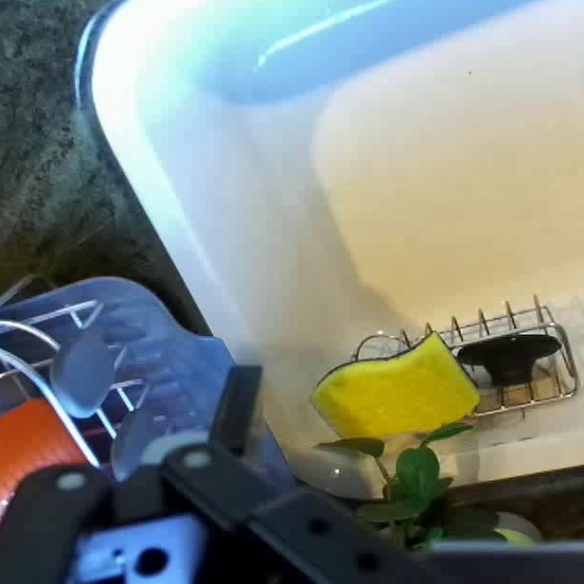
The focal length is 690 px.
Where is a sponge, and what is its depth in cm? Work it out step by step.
Location: (407, 393)
Edges: (326, 419), (462, 370)
Size in pixels = sqrt((462 - 326)**2 + (419 - 370)**2) = 145 px
Physical size ~ 10.8 cm
Depth = focal length * physical size / size in pixels = 690 * 10.8 / 145 = 51.4 cm
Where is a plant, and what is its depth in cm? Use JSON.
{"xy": [415, 514], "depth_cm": 49.1}
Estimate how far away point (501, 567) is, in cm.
9.3
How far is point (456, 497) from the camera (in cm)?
51.4
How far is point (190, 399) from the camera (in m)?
0.445
